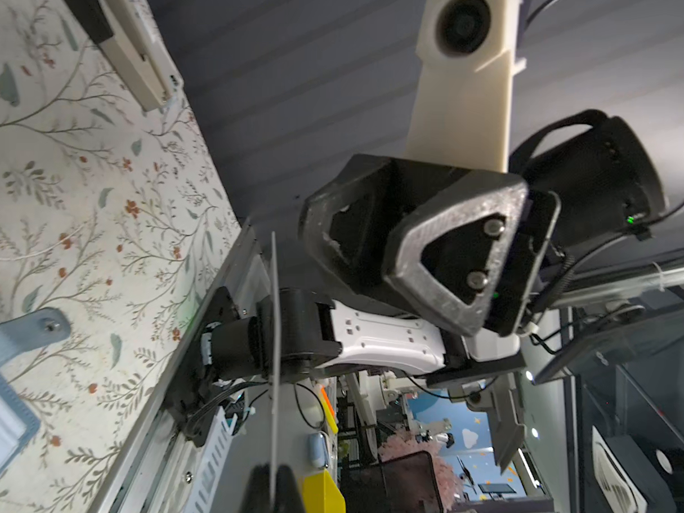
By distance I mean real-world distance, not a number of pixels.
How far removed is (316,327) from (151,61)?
33.7 centimetres

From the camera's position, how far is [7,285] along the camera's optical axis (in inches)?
8.05

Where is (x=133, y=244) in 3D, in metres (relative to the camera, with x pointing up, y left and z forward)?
(0.011, 0.204, 0.340)

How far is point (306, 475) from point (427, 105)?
2.106ft

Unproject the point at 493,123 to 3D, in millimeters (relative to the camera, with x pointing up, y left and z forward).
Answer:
(54, -63, 184)

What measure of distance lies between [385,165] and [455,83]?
0.04 m

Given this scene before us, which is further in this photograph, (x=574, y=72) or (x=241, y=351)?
(x=574, y=72)

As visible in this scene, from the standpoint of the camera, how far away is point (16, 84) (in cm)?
24.7

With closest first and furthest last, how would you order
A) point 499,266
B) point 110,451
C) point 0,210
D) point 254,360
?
point 499,266
point 0,210
point 110,451
point 254,360

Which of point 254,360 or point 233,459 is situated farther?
point 233,459

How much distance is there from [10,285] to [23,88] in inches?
5.92

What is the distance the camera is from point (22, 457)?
0.19 metres

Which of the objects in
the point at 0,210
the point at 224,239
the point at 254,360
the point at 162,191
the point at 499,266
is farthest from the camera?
the point at 224,239

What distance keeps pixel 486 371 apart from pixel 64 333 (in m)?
0.48

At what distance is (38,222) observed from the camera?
9.37 inches

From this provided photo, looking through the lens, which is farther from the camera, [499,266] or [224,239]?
[224,239]

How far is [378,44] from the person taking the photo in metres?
0.58

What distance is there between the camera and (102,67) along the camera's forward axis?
1.177 ft

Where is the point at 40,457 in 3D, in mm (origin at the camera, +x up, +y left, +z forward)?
(-117, 187, 199)

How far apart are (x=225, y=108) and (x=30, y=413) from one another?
520 mm

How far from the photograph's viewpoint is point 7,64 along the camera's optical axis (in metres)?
0.24

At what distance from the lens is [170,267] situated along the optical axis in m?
0.40

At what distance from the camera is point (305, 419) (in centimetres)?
73.7
